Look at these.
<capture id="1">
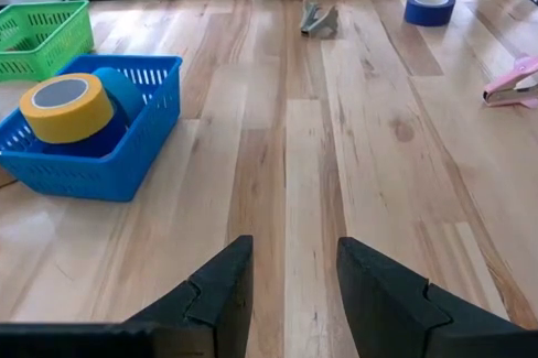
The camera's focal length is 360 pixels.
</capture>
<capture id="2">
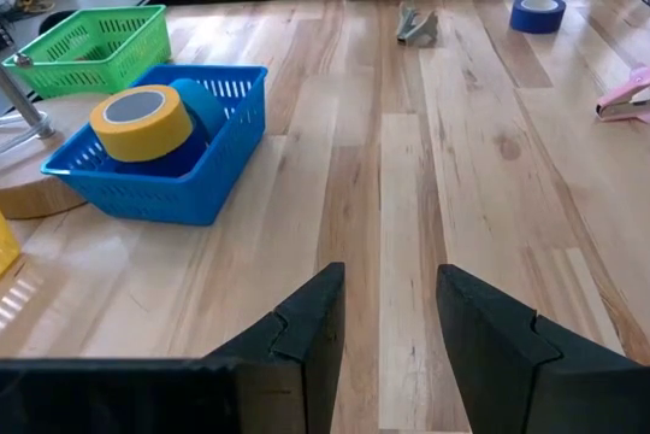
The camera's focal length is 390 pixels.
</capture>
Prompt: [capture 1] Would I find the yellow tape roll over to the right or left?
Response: left

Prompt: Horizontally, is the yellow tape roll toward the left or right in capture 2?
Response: left

